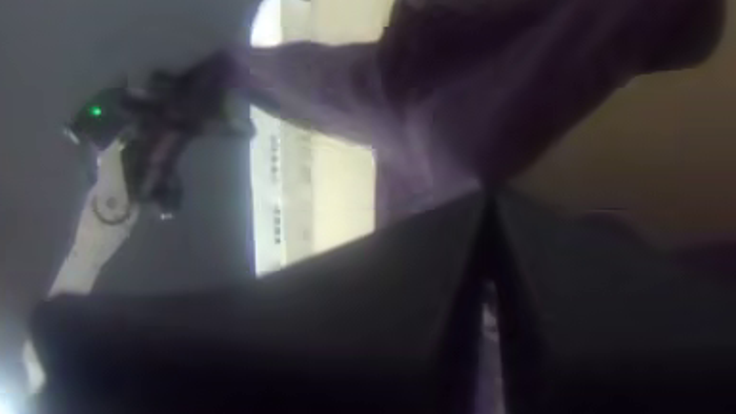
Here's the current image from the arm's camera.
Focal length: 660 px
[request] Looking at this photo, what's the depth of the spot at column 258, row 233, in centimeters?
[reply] 132.5 centimeters
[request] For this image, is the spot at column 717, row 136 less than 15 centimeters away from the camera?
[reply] No
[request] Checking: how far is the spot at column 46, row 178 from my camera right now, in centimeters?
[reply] 171.3 centimeters
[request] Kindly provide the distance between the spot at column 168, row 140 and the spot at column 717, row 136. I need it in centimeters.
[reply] 53.0 centimeters
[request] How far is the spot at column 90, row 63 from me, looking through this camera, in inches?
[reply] 67.3 inches
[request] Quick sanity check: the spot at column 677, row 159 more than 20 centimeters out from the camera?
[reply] Yes
